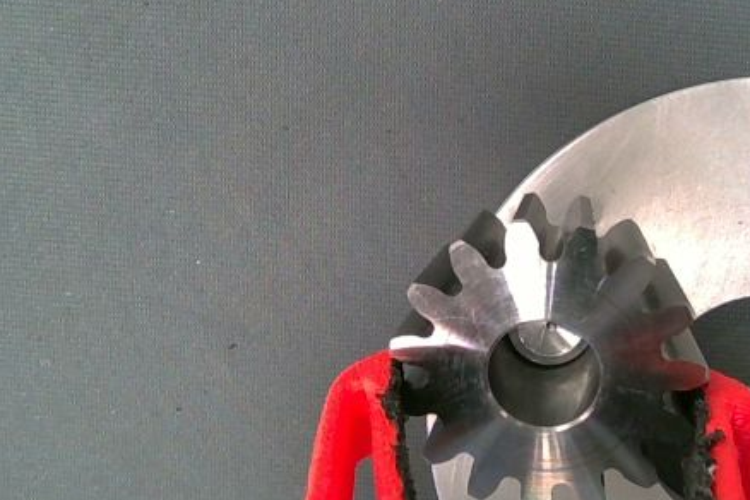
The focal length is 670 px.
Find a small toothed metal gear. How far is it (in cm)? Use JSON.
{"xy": [553, 348], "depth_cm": 9.5}
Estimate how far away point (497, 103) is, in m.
0.13
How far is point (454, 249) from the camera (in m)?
0.09
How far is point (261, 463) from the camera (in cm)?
14.0
